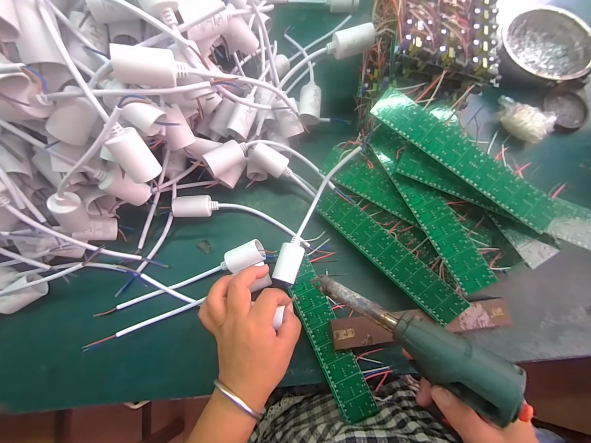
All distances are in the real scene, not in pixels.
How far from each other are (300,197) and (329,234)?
0.065m

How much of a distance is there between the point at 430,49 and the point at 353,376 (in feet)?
1.149

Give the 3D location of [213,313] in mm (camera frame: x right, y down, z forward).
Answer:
(-86, 97, 275)

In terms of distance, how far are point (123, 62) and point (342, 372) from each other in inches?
14.04

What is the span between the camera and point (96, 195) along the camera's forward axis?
307mm

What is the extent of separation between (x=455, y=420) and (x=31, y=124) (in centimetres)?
47.1

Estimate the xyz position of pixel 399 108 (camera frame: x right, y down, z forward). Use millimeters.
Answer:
(110, -119, 276)

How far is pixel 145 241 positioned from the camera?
0.340 meters

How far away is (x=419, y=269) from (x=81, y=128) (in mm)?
362

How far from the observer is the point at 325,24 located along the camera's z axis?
42.0 centimetres

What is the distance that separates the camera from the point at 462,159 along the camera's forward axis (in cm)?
26.6

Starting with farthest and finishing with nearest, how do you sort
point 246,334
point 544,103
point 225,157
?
point 544,103 → point 225,157 → point 246,334

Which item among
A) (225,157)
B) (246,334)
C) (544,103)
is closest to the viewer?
(246,334)

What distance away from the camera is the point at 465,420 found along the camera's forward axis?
0.211 meters

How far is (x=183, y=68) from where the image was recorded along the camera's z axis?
21.9 centimetres

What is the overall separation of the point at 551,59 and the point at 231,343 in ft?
1.960

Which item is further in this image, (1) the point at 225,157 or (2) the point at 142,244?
(2) the point at 142,244

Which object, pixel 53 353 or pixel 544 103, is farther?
pixel 544 103

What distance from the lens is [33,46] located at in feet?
0.645

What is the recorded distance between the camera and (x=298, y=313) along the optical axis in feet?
1.013

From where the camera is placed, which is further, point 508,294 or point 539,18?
point 539,18

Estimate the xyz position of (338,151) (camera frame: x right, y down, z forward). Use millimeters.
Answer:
(52, -86, 321)

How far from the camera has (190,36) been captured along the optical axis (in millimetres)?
229
